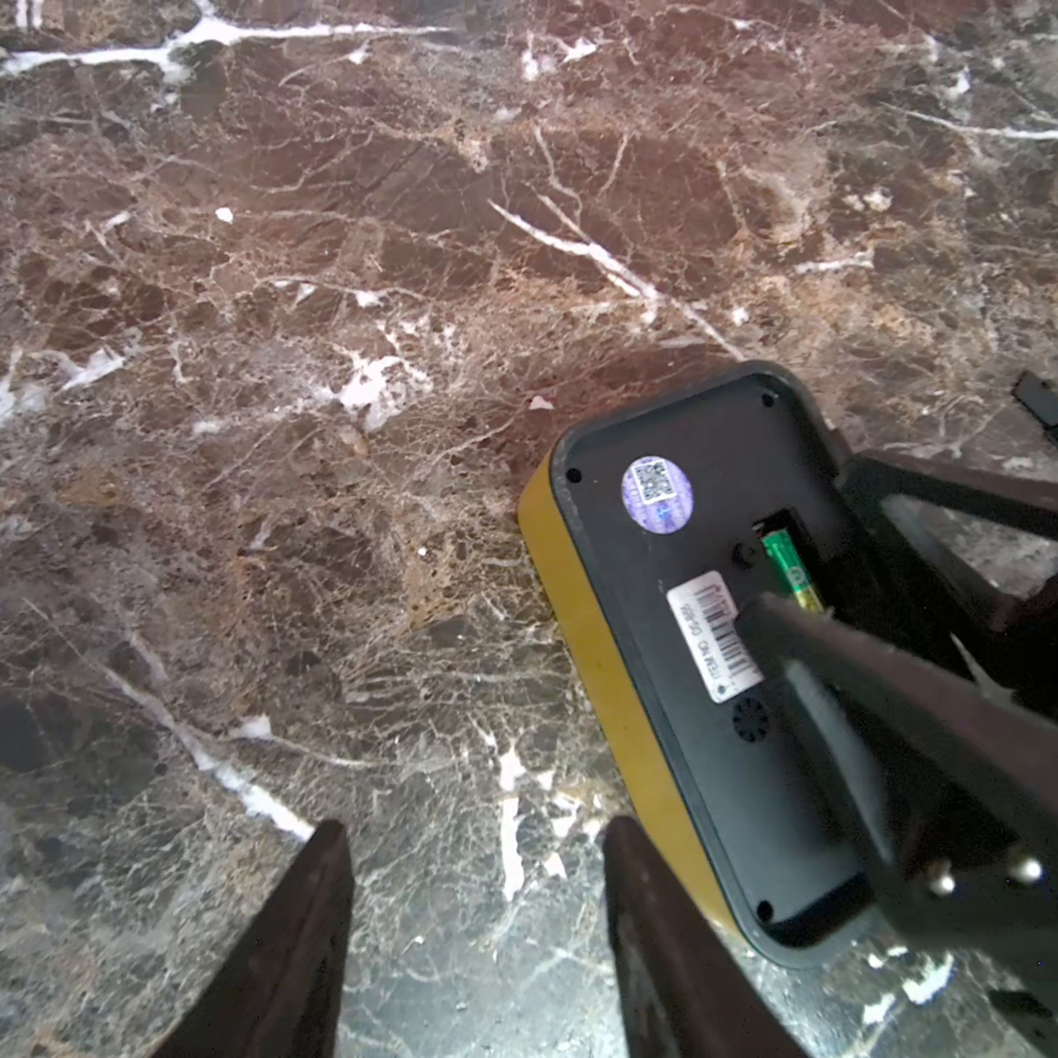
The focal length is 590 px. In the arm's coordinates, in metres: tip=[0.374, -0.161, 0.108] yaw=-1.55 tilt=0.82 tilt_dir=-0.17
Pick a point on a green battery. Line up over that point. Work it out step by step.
Green battery: at (778, 541)
Spot straight below the gripper: (414, 795)
Gap right in the image ≈ 0.107 m
Gap up in the image ≈ 0.069 m
Image right, in the arm's axes = (cos(yaw), sin(yaw)) = (cos(-1.55), sin(-1.55)) = (0.021, -1.000)
Image up, in the arm's axes = (-sin(yaw), cos(yaw)) = (1.000, 0.021)
Move = gap right · image right + gap up · image up = 0.107 · (0.021, -1.000) + 0.069 · (1.000, 0.021) = (0.071, -0.106) m
Goal = tip + move = (0.374, -0.161) + (0.071, -0.106) = (0.445, -0.267) m
Distance to move = √(0.071² + (-0.106)²) = 0.128 m
Lined up already (within 0.02 m)? 0.128 ≥ 0.02, so no
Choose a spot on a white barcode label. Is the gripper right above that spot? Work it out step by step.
White barcode label: at (702, 604)
Spot straight below the gripper: (414, 795)
Gap right in the image ≈ 0.079 m
Gap up in the image ≈ 0.049 m
Image right, in the arm's axes = (cos(yaw), sin(yaw)) = (cos(-1.55), sin(-1.55)) = (0.021, -1.000)
Image up, in the arm's axes = (-sin(yaw), cos(yaw)) = (1.000, 0.021)
Move = gap right · image right + gap up · image up = 0.079 · (0.021, -1.000) + 0.049 · (1.000, 0.021) = (0.051, -0.078) m
Goal = tip + move = (0.374, -0.161) + (0.051, -0.078) = (0.425, -0.239) m
Distance to move = √(0.051² + (-0.078)²) = 0.093 m
Lined up (within 0.02 m)? 0.093 ≥ 0.02, so no
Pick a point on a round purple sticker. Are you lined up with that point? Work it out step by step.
Round purple sticker: at (655, 482)
Spot straight below the gripper: (414, 795)
Gap right in the image ≈ 0.068 m
Gap up in the image ≈ 0.085 m
Image right, in the arm's axes = (cos(yaw), sin(yaw)) = (cos(-1.55), sin(-1.55)) = (0.021, -1.000)
Image up, in the arm's axes = (-sin(yaw), cos(yaw)) = (1.000, 0.021)
Move = gap right · image right + gap up · image up = 0.068 · (0.021, -1.000) + 0.085 · (1.000, 0.021) = (0.086, -0.066) m
Goal = tip + move = (0.374, -0.161) + (0.086, -0.066) = (0.460, -0.227) m
Distance to move = √(0.086² + (-0.066)²) = 0.108 m
Lined up (within 0.02 m)? 0.108 ≥ 0.02, so no
